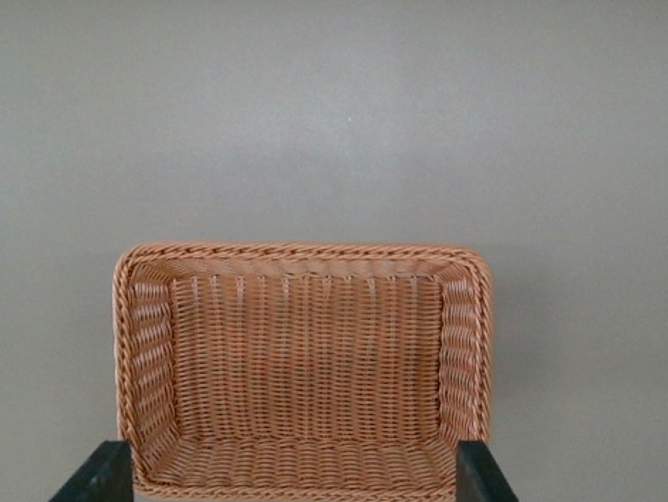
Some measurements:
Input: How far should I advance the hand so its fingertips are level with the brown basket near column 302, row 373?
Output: ~38.8 centimeters
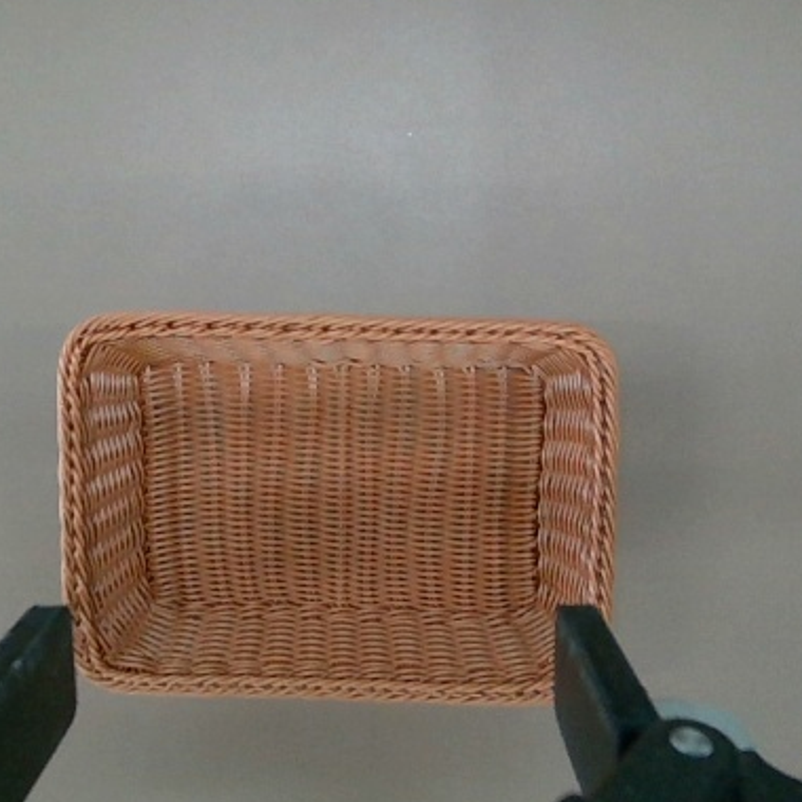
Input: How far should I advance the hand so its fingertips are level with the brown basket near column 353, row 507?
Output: ~38.9 centimeters
